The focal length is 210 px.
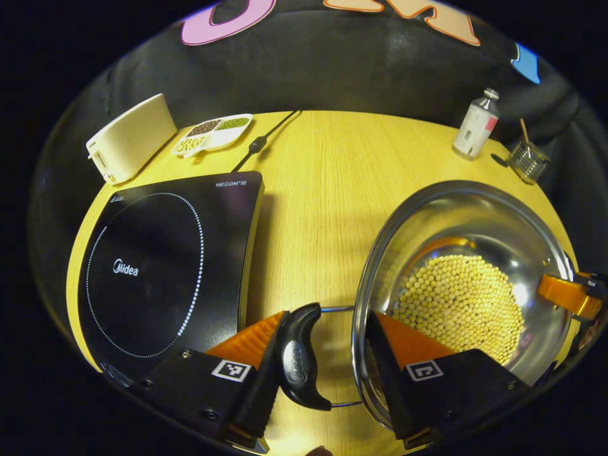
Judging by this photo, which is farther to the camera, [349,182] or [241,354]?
[349,182]

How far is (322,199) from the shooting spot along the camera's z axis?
0.760 ft

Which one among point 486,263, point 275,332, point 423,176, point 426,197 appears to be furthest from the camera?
point 423,176

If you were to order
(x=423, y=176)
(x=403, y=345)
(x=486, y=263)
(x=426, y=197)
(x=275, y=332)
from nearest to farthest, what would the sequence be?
(x=403, y=345), (x=275, y=332), (x=426, y=197), (x=486, y=263), (x=423, y=176)

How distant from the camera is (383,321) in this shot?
0.112 meters

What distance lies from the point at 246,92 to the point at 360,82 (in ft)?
0.835

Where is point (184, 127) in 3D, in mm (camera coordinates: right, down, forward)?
(-346, -314, 427)

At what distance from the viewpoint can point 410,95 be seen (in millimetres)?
308

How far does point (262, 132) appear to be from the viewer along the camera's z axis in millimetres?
334

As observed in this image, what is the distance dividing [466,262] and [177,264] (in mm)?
284

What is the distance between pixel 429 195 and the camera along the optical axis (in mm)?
134

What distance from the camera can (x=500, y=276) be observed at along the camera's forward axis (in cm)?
14.5

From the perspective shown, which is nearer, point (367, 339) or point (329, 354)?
point (367, 339)

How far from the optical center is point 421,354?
0.069 meters

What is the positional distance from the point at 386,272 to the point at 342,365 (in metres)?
0.100

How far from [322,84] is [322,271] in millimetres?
419

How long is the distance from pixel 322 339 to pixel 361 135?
346 millimetres

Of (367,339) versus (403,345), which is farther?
(367,339)

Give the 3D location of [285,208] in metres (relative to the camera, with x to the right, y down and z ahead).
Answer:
(-0.021, -0.025, 0.227)

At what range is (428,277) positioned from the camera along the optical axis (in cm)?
16.8

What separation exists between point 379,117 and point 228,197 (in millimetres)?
381

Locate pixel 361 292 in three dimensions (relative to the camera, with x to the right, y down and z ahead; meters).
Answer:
(0.034, 0.045, 0.113)

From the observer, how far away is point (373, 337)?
10.4 centimetres
